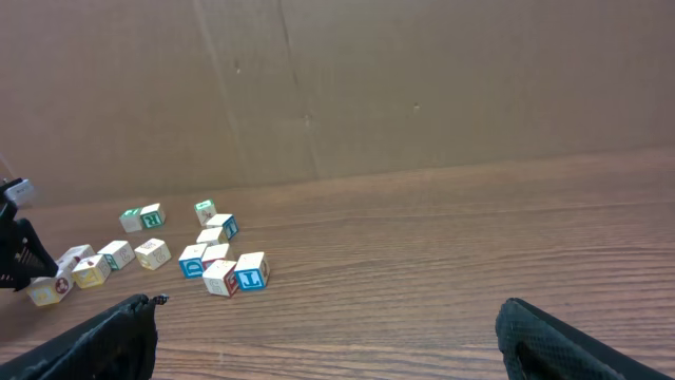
Compute the depth of point <458, 109> in camera coordinates.

56 cm

Compute the depth of point <523, 337> in camera coordinates.

8 cm

Compute the depth of point <411, 137> in camera coordinates.

59 cm

Compute the depth of point <493, 326> in camera coordinates.

29 cm

Compute the depth of point <120, 35> in camera coordinates.

60 cm

Compute the depth of point <577, 60> in camera coordinates.

50 cm

What's the distance from my viewpoint to point <574, 297>?

30 cm

Distance, point <411, 137> to point <458, 109>?

9 cm

